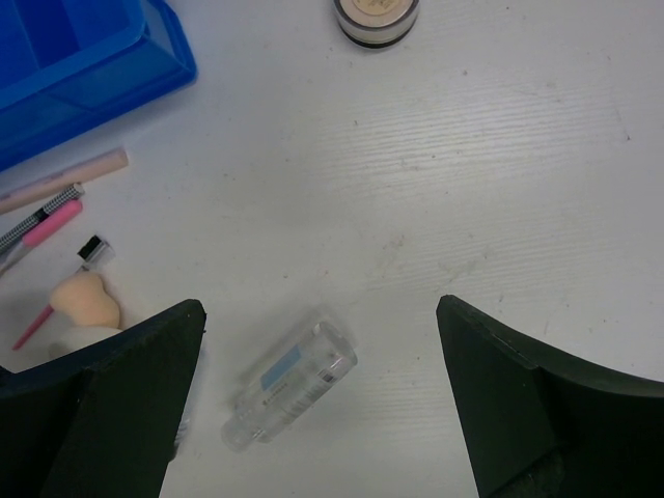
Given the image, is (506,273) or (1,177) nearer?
(506,273)

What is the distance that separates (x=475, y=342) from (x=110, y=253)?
1.063 feet

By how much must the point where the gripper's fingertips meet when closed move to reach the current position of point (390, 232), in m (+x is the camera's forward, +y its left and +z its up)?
(0.163, -0.048, 0.034)

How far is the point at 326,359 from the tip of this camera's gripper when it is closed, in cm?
15.0

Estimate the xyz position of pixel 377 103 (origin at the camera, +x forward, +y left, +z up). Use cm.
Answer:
(30.7, -3.2, 11.2)

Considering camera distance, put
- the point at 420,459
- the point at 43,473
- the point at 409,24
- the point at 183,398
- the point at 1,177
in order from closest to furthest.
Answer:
the point at 43,473 → the point at 183,398 → the point at 409,24 → the point at 420,459 → the point at 1,177

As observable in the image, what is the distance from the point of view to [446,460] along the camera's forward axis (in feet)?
1.05

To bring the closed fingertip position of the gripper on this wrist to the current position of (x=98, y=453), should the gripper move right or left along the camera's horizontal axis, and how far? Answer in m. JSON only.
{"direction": "left", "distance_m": 0.043}

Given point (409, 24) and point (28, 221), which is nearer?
point (409, 24)

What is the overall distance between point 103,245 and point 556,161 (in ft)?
1.19

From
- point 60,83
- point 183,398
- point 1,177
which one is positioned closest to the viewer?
point 183,398

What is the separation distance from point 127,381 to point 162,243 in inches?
10.24

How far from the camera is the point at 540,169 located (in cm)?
29.6

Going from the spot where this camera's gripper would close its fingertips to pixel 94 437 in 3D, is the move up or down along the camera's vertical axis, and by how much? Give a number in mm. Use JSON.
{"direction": "down", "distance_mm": 19}

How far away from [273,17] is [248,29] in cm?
2.1

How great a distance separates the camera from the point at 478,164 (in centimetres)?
30.1

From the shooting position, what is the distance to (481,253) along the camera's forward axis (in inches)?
12.02

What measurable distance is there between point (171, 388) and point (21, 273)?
0.32 meters

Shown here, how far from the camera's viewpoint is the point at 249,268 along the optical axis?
0.33 m

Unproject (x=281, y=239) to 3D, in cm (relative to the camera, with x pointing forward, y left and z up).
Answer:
(32.3, 4.1, 1.0)

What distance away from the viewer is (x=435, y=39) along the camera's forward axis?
29.9 cm

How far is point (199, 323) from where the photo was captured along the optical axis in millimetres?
146

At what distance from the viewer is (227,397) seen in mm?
338

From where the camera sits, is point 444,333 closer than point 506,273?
Yes

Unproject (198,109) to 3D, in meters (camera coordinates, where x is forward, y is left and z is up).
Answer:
(0.324, 0.107, 0.113)

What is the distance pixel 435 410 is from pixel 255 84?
28.9 cm

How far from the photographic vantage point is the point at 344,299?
32.0cm
